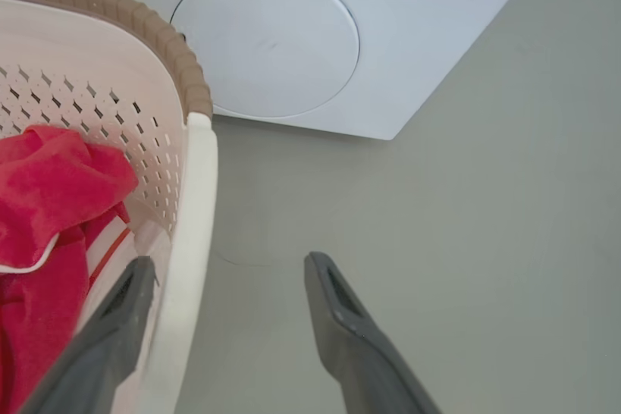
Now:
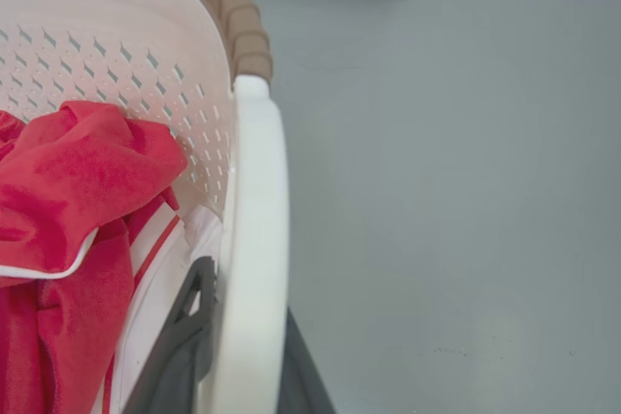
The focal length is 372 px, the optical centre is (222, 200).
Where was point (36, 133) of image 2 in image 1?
moved
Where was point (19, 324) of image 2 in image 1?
moved
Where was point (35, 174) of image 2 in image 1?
moved
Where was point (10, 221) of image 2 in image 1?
moved
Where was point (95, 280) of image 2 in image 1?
moved
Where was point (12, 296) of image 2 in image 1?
moved
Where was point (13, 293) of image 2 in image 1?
moved
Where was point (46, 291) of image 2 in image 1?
moved
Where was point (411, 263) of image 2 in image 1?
out of view
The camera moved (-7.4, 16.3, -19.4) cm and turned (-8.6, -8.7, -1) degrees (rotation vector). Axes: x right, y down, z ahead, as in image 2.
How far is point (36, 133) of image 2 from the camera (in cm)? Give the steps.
Match in image 1: it moved, so can't triangulate
Depth ≈ 15.2 cm
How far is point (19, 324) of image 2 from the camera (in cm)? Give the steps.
Match in image 1: it moved, so can't triangulate
Depth ≈ 12.5 cm
